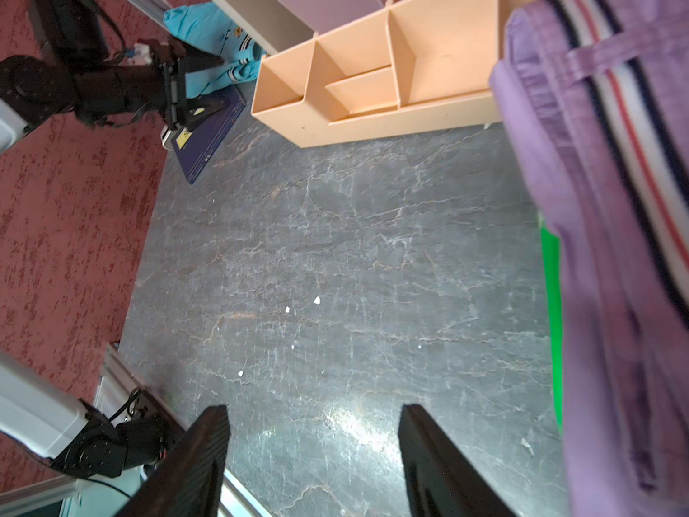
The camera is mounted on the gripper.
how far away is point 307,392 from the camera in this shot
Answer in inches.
Seen from the camera, point 307,392 lies at a depth of 14.0 inches.
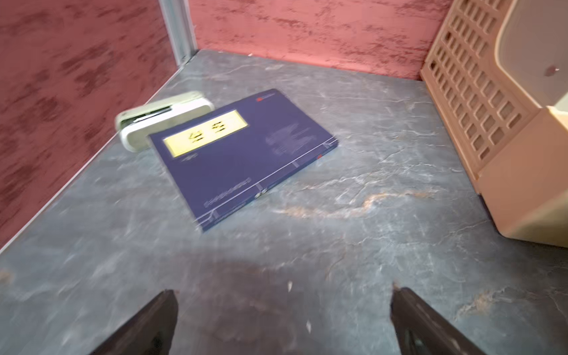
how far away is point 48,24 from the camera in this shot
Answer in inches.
Seen from the camera, point 48,24 lies at a depth of 9.6 inches.
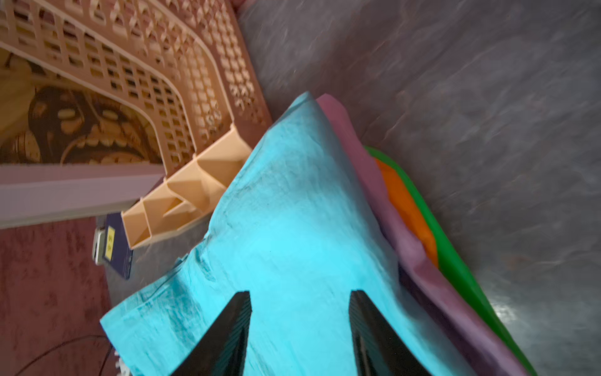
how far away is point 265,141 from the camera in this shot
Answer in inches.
Seen from the camera, point 265,141 lies at a depth of 7.4 inches.
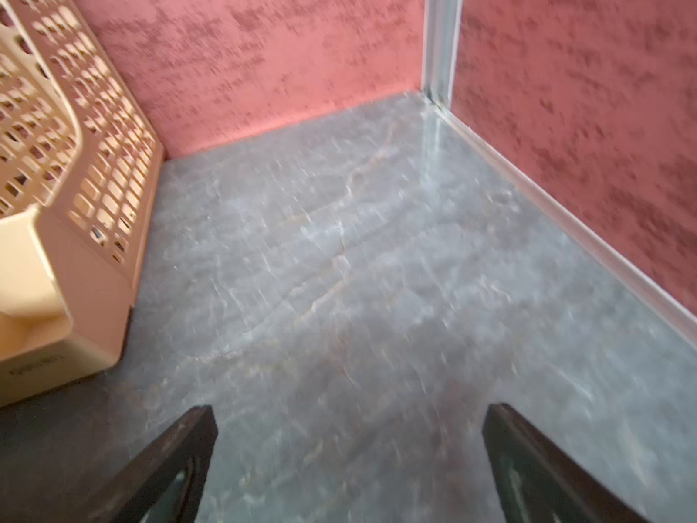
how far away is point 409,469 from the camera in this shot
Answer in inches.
Seen from the camera, point 409,469 lies at a depth of 6.3 inches.
